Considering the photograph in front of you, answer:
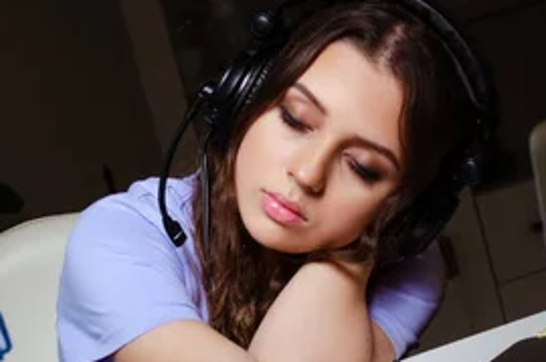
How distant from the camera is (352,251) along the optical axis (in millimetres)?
1290

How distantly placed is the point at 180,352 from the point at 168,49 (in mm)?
1862

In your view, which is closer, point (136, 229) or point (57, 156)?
point (136, 229)

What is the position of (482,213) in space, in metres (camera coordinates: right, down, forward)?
(0.46, 0.07, 3.02)

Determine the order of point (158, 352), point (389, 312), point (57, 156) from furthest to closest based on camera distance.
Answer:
point (57, 156) → point (389, 312) → point (158, 352)

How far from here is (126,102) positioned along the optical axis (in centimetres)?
327

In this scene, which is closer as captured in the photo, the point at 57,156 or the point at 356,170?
the point at 356,170

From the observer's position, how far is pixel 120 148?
327 cm

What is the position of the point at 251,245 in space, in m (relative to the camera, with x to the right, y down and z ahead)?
(-0.02, 0.06, 1.30)

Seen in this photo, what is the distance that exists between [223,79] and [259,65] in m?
0.04

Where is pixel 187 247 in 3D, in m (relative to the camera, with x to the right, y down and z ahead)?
(-0.08, 0.07, 1.33)

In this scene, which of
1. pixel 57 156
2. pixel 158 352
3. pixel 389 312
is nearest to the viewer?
pixel 158 352

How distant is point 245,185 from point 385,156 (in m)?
0.12

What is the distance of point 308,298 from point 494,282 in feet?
6.00

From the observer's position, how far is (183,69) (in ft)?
9.87

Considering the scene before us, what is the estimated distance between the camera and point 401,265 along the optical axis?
142 centimetres

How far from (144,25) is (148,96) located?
15 cm

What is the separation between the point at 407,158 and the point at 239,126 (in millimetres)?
157

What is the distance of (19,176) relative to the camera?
10.6 feet

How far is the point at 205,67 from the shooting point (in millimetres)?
3038

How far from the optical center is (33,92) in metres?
3.23

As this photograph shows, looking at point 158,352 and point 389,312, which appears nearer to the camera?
point 158,352

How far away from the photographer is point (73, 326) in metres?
1.23
